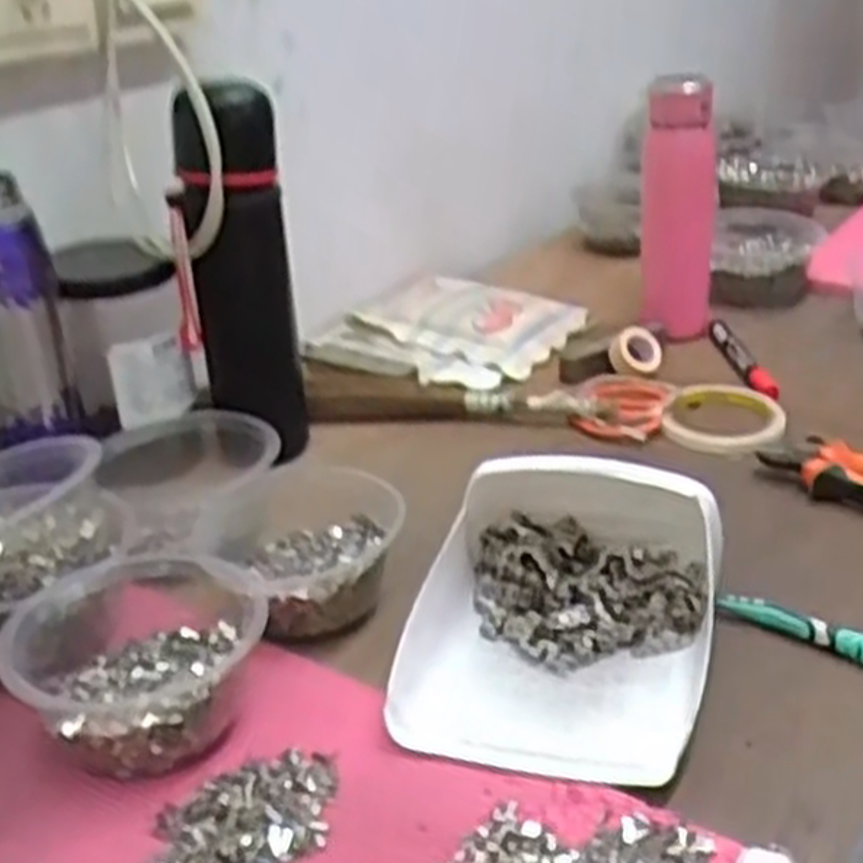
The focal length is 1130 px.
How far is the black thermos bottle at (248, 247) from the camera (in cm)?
75.7
